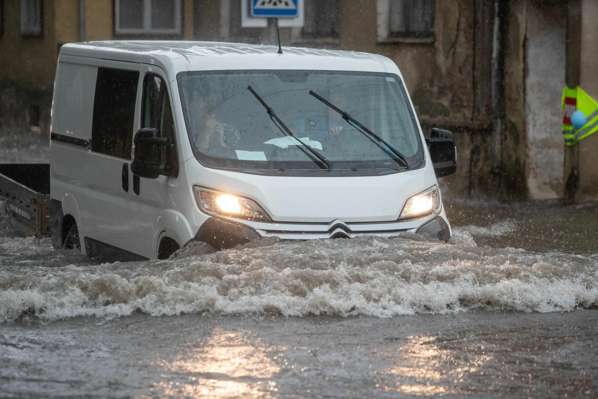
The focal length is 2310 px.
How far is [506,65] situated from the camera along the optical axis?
1328 inches

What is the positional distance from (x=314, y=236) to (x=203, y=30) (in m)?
26.6

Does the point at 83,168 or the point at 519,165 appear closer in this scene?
the point at 83,168

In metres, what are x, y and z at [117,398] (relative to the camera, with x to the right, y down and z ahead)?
(-0.80, 0.88, 10.16)

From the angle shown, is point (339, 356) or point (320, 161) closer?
point (339, 356)

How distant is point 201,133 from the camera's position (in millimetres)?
15664

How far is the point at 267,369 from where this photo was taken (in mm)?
11195

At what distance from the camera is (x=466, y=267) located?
1516 centimetres

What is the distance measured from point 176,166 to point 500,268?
7.45 feet

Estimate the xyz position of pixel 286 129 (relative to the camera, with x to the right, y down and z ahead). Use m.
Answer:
(-0.08, -0.48, 15.95)

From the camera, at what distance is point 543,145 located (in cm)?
3331

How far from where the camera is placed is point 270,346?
1216 cm

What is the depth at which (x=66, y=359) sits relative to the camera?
11.6 m

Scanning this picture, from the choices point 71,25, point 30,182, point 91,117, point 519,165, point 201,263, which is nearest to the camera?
point 201,263

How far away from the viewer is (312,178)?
50.1 ft

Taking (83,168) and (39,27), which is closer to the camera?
(83,168)

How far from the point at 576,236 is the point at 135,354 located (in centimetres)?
1390

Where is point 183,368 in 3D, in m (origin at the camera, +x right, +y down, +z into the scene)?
(-0.56, 0.82, 11.16)

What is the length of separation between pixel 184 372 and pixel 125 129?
6.26m

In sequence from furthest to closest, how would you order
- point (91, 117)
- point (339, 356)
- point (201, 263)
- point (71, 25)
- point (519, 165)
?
point (71, 25) → point (519, 165) → point (91, 117) → point (201, 263) → point (339, 356)

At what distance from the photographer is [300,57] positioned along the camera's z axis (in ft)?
56.0

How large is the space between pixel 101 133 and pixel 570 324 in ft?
17.2

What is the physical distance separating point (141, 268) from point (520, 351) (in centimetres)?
342
